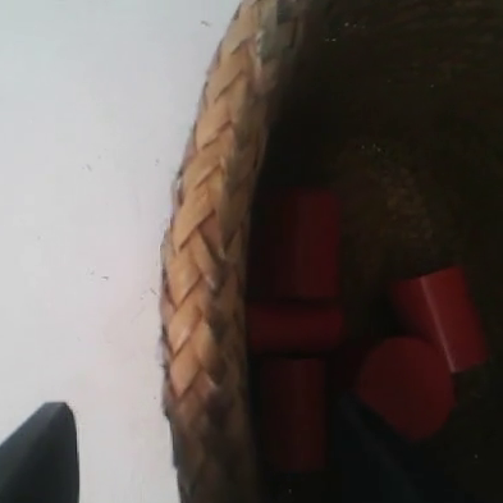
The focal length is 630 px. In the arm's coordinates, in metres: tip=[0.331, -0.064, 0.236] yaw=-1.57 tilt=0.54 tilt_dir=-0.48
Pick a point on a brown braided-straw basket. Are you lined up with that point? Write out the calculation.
Brown braided-straw basket: at (206, 256)
Spot straight below the gripper: (204, 446)
Error right in the picture ≈ -0.005 m
Error up in the picture ≈ 0.034 m
Picture right, in the arm's axes = (cos(yaw), sin(yaw)) = (cos(-1.57), sin(-1.57)) = (0.001, -1.000)
Picture up, in the arm's axes = (-sin(yaw), cos(yaw)) = (1.000, 0.001)
Move = error right × picture right + error up × picture up = -0.005 × (0.001, -1.000) + 0.034 × (1.000, 0.001) = (0.034, 0.005) m
New position = tip + move = (0.331, -0.064) + (0.034, 0.005) = (0.365, -0.059) m
Length of the move = √(0.034² + 0.005²) = 0.034 m
Lined up (within 0.02 m)? 0.034 ≥ 0.02, so no
